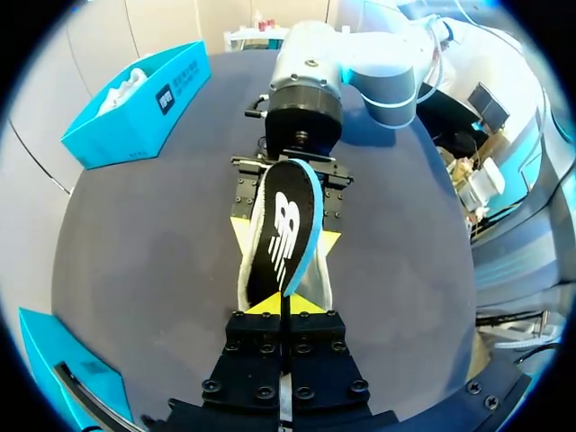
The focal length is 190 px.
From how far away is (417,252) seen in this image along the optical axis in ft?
0.803

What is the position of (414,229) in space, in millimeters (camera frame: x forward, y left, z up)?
(261, -209, -14)

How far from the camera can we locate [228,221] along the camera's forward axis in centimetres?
25.2

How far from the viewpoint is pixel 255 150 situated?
303mm

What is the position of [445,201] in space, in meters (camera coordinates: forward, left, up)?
(0.290, -0.329, 0.040)

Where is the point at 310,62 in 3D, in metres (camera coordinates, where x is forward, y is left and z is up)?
(0.169, -0.029, 0.190)

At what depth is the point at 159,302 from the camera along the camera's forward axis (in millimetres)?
199

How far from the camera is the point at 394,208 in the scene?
27.3 cm

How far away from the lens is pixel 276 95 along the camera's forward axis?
0.134 meters

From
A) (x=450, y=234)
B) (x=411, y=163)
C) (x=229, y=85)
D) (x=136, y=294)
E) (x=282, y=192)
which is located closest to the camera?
(x=282, y=192)

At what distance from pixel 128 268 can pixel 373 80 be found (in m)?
0.449

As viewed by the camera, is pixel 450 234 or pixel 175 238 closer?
pixel 175 238

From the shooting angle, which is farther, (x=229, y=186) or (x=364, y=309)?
(x=229, y=186)

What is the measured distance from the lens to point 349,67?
0.641 ft

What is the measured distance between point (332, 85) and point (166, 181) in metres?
0.290

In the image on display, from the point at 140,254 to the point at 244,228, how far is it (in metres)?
0.188

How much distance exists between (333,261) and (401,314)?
0.132 meters

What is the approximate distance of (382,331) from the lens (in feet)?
0.652

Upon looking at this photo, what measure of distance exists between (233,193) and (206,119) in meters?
0.212

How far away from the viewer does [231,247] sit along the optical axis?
23.8cm

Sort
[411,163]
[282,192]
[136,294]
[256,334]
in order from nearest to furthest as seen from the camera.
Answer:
1. [256,334]
2. [282,192]
3. [136,294]
4. [411,163]

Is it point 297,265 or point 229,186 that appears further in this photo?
point 229,186

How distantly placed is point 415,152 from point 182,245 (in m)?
0.482
